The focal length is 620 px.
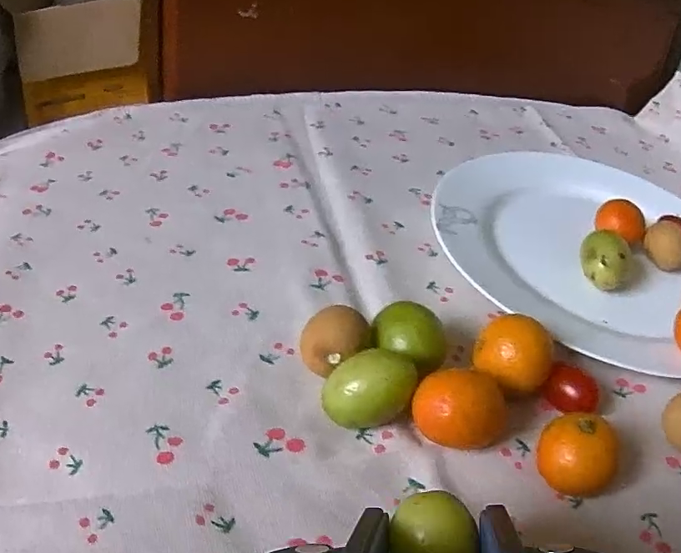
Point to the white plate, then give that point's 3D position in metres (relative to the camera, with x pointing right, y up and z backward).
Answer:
(463, 212), at (0.065, 0.035, -0.330)

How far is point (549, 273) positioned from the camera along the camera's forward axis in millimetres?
305

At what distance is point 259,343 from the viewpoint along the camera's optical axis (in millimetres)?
259

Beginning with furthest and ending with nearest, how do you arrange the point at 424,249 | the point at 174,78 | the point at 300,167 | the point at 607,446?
the point at 174,78, the point at 300,167, the point at 424,249, the point at 607,446

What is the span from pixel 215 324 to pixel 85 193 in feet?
0.478

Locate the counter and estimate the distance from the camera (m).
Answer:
(104, 295), 0.276 m

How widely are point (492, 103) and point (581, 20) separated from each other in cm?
10.7

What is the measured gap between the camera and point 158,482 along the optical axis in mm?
199

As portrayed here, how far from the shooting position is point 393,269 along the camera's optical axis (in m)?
0.304

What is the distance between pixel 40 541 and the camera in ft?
0.575

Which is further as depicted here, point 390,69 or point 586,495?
point 390,69

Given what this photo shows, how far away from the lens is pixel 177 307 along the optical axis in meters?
0.274

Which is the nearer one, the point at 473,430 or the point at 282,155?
the point at 473,430

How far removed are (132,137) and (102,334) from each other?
191 mm

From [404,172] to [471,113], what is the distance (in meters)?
0.122

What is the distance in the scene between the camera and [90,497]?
0.191m

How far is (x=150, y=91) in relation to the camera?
17.82 inches

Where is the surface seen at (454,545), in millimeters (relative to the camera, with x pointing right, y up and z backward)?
(24, -59, -127)

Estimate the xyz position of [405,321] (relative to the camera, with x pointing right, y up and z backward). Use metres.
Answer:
(0.025, -0.017, -0.238)
